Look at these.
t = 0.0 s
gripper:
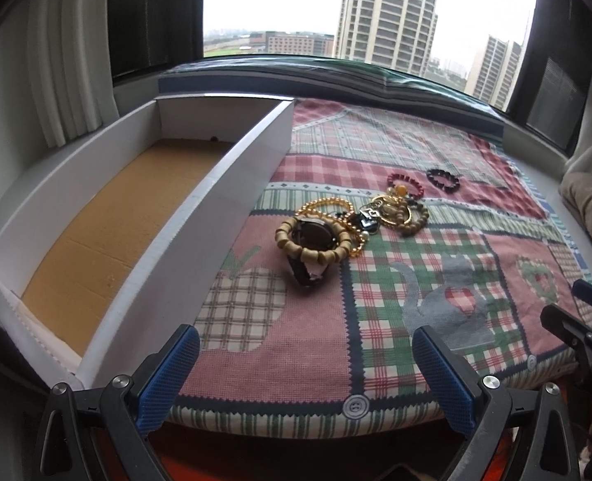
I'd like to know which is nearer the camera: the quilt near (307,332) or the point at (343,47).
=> the quilt near (307,332)
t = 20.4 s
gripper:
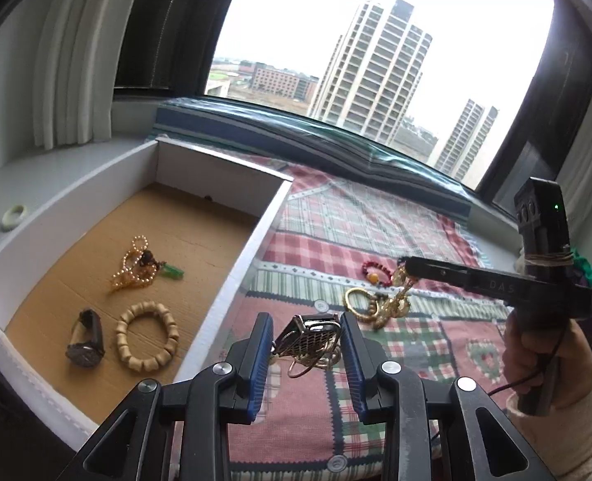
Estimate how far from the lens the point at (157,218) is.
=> 16.3in
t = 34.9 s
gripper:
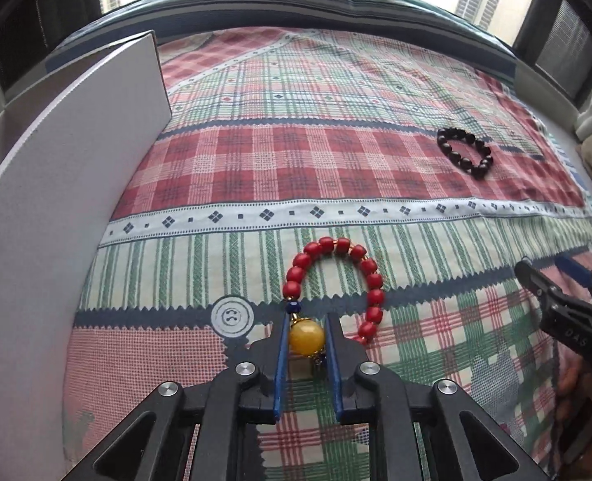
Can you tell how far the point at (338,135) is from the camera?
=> 8.2in
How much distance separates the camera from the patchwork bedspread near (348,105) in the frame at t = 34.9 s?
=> 9.3in
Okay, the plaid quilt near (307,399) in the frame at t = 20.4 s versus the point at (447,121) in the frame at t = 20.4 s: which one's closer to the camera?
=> the plaid quilt near (307,399) in the frame at t = 20.4 s
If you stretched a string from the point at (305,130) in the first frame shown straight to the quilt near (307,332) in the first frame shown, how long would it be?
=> 18.0in
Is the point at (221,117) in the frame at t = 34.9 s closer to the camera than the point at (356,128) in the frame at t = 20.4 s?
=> yep
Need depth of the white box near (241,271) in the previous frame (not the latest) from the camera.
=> 10.1in
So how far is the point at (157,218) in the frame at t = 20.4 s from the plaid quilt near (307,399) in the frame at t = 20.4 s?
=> 15.1in
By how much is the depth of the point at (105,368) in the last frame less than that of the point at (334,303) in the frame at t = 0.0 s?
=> 5.7in
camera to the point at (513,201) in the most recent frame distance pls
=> 7.6in
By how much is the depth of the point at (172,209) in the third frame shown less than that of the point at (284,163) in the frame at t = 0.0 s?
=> 10.6in
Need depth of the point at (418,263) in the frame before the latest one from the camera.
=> 8.7in
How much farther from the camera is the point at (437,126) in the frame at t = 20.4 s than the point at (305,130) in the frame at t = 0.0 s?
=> 11.9in
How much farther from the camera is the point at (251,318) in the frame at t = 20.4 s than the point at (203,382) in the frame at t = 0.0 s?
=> 5.6in
